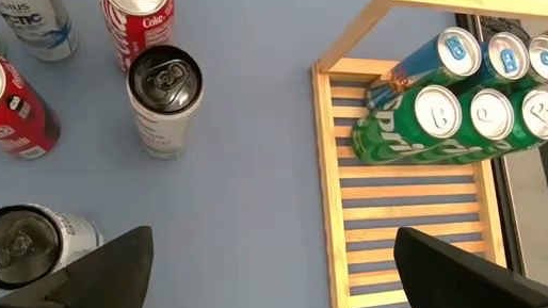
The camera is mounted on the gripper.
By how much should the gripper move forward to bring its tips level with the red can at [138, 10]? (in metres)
Roughly 0.220 metres ahead of the tips.
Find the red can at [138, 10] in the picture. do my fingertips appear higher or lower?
In the picture, the fingertips appear lower than the red can at [138, 10].
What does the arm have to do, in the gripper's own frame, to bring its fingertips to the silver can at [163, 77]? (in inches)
The hand-frame displacement from the fingertips to the silver can at [163, 77] is 2.8 inches to the left, 1.6 inches up and 6.7 inches forward.
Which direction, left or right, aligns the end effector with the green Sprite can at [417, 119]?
Pretty sure it's right.
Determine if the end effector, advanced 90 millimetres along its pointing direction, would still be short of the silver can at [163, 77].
Yes.
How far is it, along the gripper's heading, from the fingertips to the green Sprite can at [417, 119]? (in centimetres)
The green Sprite can at [417, 119] is 23.7 centimetres ahead.
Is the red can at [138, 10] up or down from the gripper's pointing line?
To aim directly at the red can at [138, 10], the end effector must shift, in its own frame, up.
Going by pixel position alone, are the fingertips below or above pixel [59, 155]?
In the photo, the fingertips are below pixel [59, 155].
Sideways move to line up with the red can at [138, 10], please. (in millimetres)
Roughly 99 millimetres to the left for the red can at [138, 10].
